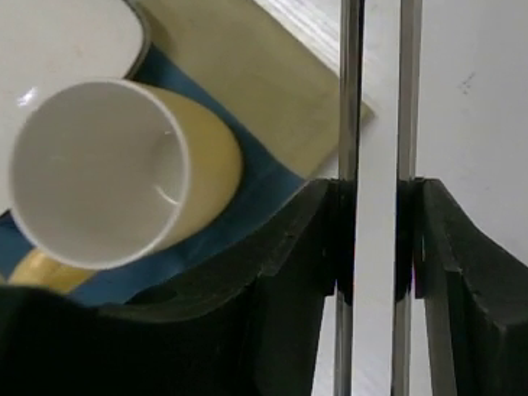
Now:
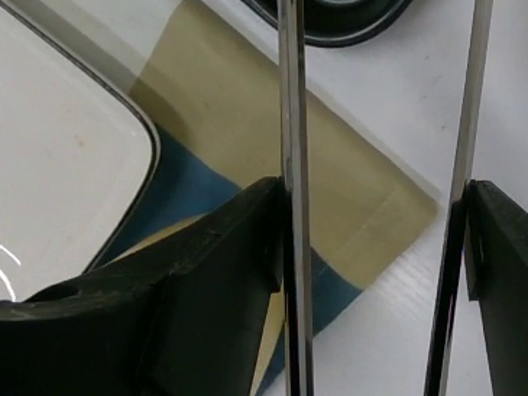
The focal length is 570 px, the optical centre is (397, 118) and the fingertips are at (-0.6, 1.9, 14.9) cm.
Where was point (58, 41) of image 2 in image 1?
out of view
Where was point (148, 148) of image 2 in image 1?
[140, 39]
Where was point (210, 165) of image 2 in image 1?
[186, 72]
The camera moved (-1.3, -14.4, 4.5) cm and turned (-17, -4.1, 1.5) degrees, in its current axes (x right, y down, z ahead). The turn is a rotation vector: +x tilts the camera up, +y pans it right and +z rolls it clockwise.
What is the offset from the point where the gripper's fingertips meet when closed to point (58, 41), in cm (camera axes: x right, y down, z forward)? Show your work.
Match in image 1: out of view, so can't triangulate
Estimated depth ≈ 24.4 cm
Right of the camera ≈ -14.7 cm
Down from the camera ≈ -3.4 cm
Offset = (right, down, depth) − fingertips = (-14.7, -3.4, 24.4) − (-0.6, 1.9, 14.9) = (-14.1, -5.3, 9.5) cm
Would closing now pinch that exact spot? no
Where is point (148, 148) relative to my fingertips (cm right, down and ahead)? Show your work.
Match in image 1: (140, 39)
Lens distortion: small
Corrected for the turn = (140, 39) rotated by (17, 4.1, -1.5) degrees = (163, -134)
Parallax in y = -134 − 148 = -282 px
Pixels from centre = -134 − 118 = -252 px
Depth = (focal length × move down − pixels from centre × move ahead) / parallax = (570 × (-14.4) − (-252) × 4.5) / (-282) = (-8208 − (-1134)) / (-282) = -7074 / (-282) = 25.1 cm
Right of the camera = (x − centre x) × depth / focal length = (148 − 397) × 25.1 / 570 = -11.0 cm
Down from the camera = (y − centre y) × depth / focal length = (148 − 118) × 25.1 / 570 = 1.3 cm
Offset = (right, down, depth) − fingertips = (-11.0, 1.3, 25.1) − (-0.6, 1.9, 14.9) = (-10.4, -0.6, 10.2) cm
Would closing now pinch that exact spot? no
